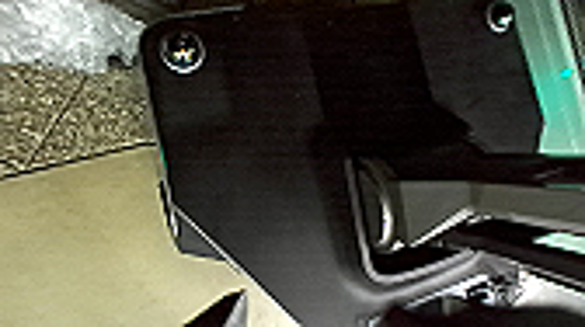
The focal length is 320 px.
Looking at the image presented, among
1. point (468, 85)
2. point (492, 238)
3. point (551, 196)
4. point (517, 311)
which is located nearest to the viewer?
point (517, 311)

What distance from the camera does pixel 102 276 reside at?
644 millimetres

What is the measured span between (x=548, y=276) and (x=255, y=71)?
1.263 ft

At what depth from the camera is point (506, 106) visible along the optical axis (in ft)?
1.823

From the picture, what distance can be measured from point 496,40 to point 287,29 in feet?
1.266

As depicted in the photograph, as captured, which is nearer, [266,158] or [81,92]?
[266,158]

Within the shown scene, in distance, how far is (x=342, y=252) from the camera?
16.82 inches

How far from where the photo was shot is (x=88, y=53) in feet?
1.917

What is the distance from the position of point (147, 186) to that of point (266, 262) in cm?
38.8

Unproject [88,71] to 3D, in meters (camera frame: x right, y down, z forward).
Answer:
(-0.394, -0.179, 0.611)

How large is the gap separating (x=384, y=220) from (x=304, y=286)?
0.141 m

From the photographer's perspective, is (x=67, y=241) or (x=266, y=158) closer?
(x=266, y=158)

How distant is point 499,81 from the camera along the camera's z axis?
55.8cm

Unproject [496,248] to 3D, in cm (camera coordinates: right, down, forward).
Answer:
(17.8, 7.5, 27.4)

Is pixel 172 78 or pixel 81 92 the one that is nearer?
pixel 172 78

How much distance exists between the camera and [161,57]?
40.3cm

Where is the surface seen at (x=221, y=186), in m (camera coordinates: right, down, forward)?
(-0.091, 0.029, 0.405)

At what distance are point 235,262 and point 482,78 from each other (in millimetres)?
509

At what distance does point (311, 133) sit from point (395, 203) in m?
0.151

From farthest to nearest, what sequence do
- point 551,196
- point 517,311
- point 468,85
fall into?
point 468,85
point 551,196
point 517,311

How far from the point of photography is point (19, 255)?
1.982 feet

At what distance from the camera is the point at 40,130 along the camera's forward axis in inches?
24.18

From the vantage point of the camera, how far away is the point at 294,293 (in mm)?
413
